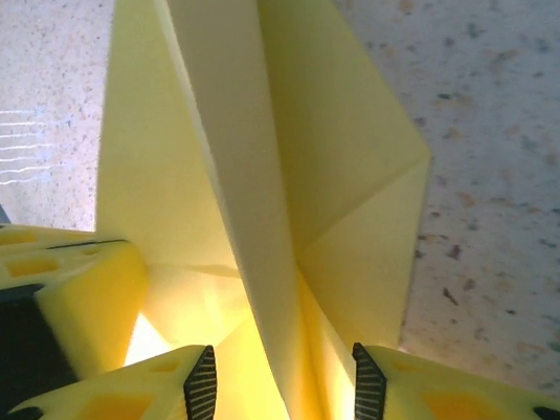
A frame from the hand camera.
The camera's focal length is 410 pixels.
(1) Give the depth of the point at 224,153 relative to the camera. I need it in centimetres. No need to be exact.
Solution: Looks like 9 centimetres.
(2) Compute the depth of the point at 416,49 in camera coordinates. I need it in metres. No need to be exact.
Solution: 0.08 metres.
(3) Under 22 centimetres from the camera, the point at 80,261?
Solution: Yes.
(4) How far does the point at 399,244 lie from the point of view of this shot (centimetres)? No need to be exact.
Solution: Its depth is about 10 centimetres.
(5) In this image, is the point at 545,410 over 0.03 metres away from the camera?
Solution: Yes.
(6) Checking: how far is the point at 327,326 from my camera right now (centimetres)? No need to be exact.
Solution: 12 centimetres from the camera.
